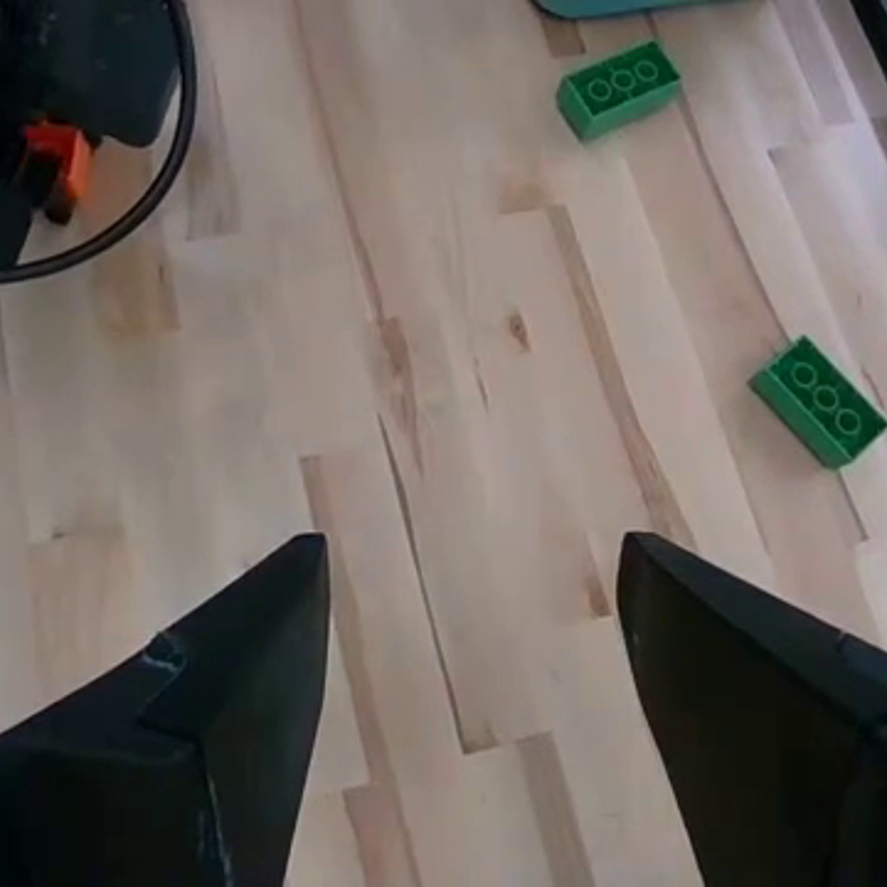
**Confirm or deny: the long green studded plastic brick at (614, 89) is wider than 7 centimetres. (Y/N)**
N

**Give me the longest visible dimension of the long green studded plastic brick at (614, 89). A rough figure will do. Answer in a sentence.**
The physical length of the long green studded plastic brick at (614, 89) comes to roughly 7 centimetres.

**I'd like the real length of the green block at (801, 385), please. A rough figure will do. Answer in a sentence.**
Taking its longest dimension, the green block at (801, 385) measures about 6 centimetres.

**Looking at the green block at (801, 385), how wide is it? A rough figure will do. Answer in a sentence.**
Side to side, the width of the green block at (801, 385) is about 4 centimetres.

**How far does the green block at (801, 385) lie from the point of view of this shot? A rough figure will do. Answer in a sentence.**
The green block at (801, 385) is at a depth of 41 centimetres.

